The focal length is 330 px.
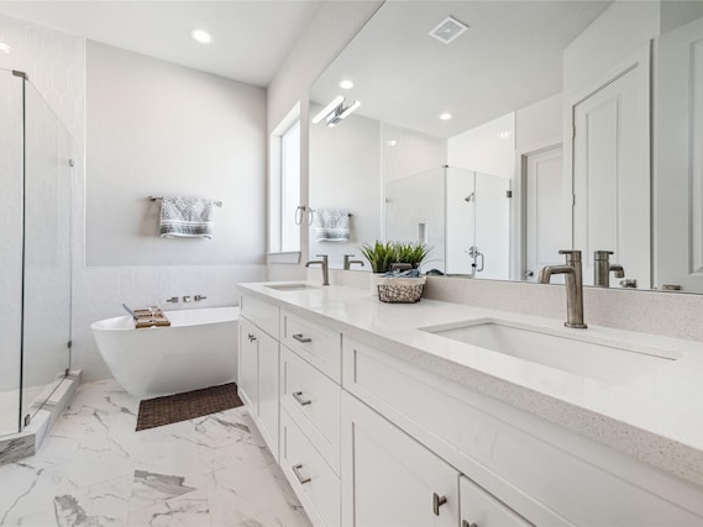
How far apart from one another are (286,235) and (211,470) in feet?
6.71

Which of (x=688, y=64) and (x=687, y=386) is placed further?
(x=688, y=64)

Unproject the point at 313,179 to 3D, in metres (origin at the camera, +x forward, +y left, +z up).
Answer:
(2.30, 0.26, 0.58)

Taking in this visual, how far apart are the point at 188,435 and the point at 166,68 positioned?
2.90 meters

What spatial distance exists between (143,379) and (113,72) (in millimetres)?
2394

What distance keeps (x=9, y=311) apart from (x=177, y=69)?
2.25 m

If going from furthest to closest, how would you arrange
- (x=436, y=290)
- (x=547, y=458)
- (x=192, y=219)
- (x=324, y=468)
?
(x=192, y=219)
(x=436, y=290)
(x=324, y=468)
(x=547, y=458)

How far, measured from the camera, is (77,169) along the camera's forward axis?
2518 millimetres

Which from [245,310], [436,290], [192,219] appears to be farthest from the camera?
[192,219]

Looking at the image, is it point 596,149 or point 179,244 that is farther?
point 179,244

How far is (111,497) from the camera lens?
134 centimetres

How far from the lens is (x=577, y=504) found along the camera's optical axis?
0.40 m

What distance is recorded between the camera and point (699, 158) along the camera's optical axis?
0.66 metres

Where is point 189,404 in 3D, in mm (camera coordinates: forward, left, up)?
(2172, 1056, -918)

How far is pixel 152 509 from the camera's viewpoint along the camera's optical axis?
1282 mm

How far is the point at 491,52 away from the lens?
1.12 meters

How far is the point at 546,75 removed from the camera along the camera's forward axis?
94 centimetres

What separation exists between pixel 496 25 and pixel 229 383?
2.61 metres

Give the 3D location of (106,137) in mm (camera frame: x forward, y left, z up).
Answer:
(2625, 1930, 995)

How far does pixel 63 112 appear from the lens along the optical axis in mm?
2480

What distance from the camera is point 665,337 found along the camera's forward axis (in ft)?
2.34

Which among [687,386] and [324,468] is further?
[324,468]

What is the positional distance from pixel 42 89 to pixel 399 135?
8.85ft
